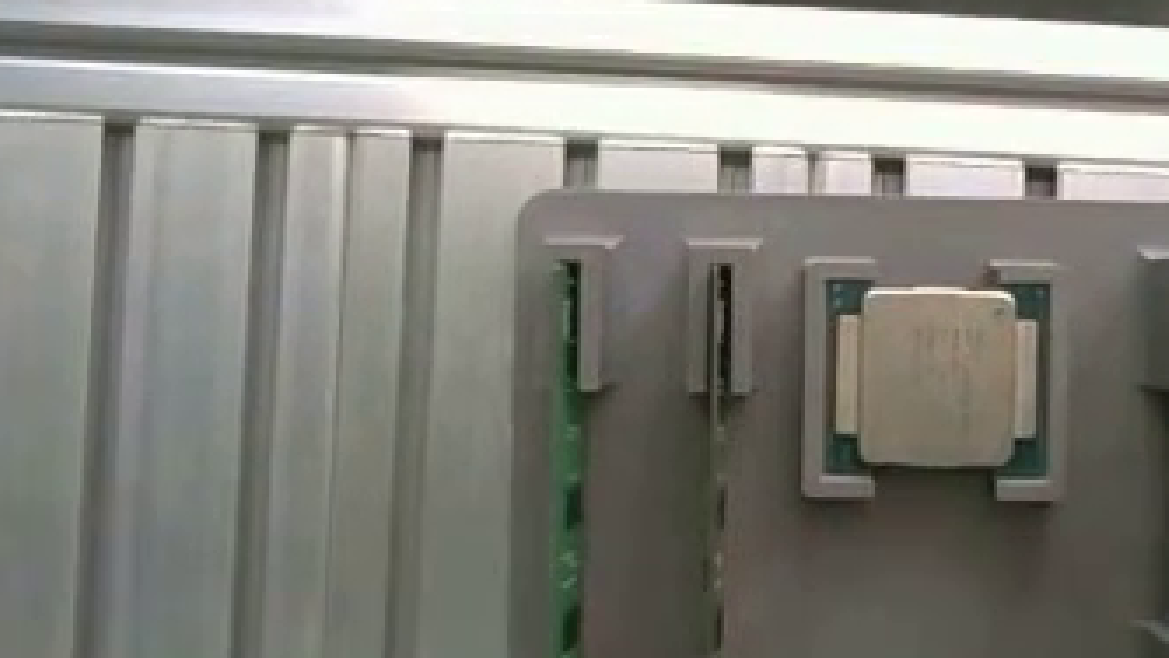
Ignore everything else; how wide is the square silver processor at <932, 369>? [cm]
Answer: About 4.8 centimeters, judging by the image.
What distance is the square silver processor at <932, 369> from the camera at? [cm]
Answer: It's roughly 33.6 centimeters from the lens.
